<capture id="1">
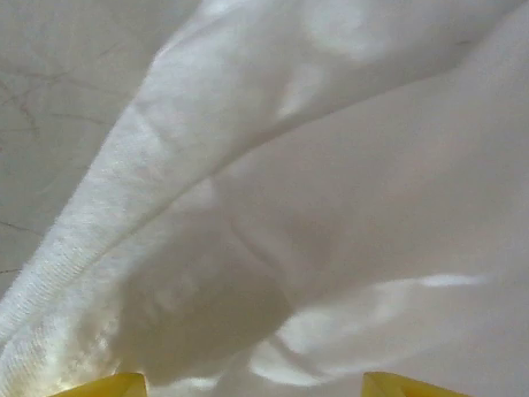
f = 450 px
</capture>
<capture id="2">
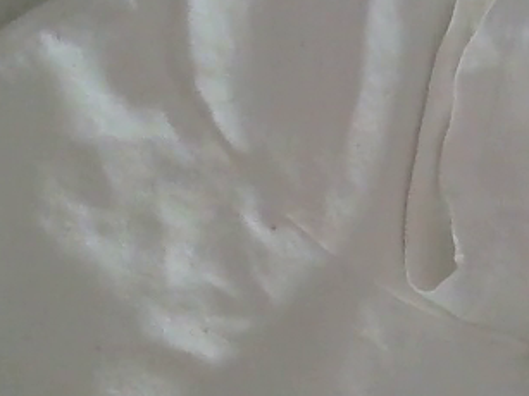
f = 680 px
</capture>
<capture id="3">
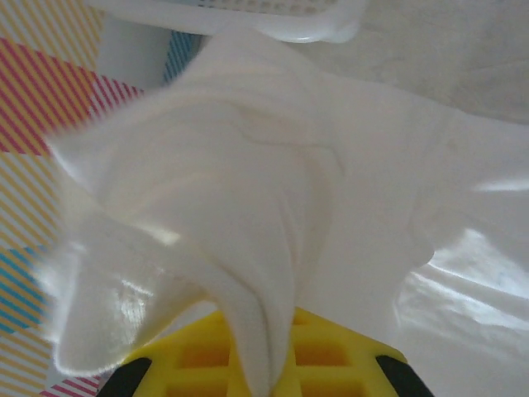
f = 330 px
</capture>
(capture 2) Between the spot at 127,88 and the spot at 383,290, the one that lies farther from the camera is the spot at 383,290.
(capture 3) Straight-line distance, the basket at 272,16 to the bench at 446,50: 6 inches.
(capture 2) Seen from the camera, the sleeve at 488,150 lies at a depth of 10 inches.
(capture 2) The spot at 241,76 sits 8 inches from the camera.
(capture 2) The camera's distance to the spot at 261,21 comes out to 8 inches.
